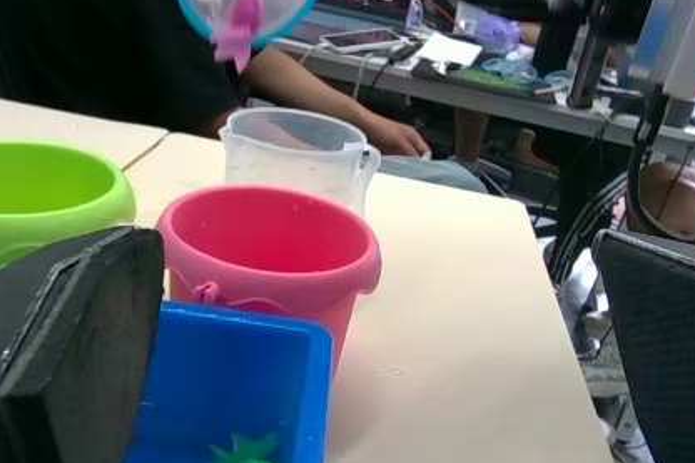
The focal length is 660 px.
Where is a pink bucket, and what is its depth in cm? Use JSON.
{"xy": [254, 249], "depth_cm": 41.4}
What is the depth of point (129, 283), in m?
0.083
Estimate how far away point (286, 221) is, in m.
0.412
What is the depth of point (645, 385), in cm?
8.6
